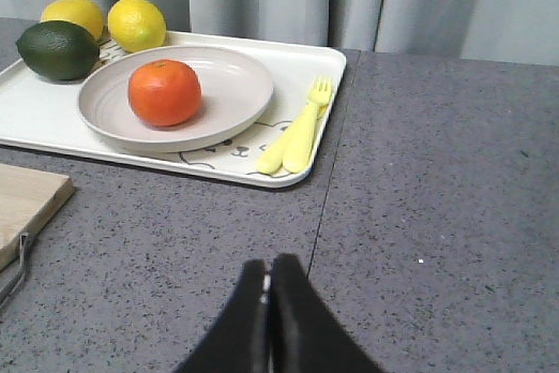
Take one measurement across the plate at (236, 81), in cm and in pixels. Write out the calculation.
Actual size: about 19.5 cm
Edge pixels: (79, 109), (273, 87)
Size in pixels = sqrt((273 - 79)^2 + (109 - 87)^2) = 195 px
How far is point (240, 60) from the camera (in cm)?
60.4
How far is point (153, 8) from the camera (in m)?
0.64
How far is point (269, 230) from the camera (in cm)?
41.0
